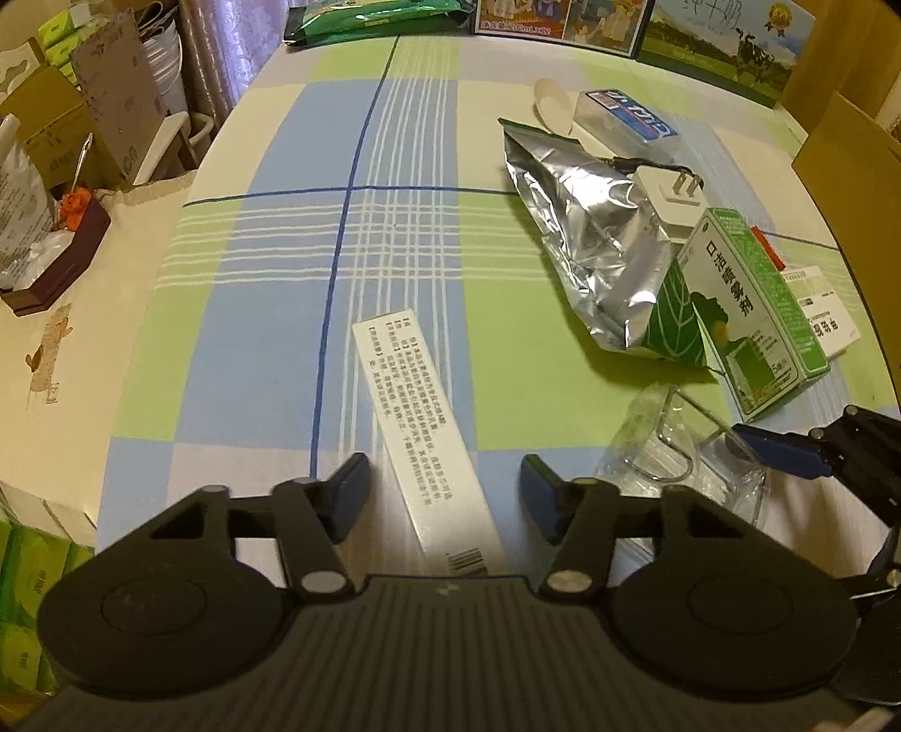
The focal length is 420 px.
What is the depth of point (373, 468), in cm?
18.1
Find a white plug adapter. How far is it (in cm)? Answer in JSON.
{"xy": [670, 197], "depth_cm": 23.9}
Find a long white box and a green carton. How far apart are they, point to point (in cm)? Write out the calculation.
Long white box: at (428, 445), depth ≈ 14.7 cm
Green carton: at (754, 309), depth ≈ 17.9 cm
Gap across the image ≈ 17.9 cm
Depth gap = 17.9 - 14.7 = 3.2 cm
Straight-line distance = √(gap across the image² + depth gap²) = √(17.9² + 3.2²) = 18.2 cm
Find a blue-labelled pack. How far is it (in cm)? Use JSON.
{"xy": [630, 118], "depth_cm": 27.9}
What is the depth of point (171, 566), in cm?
5.5
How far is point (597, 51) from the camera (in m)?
0.415
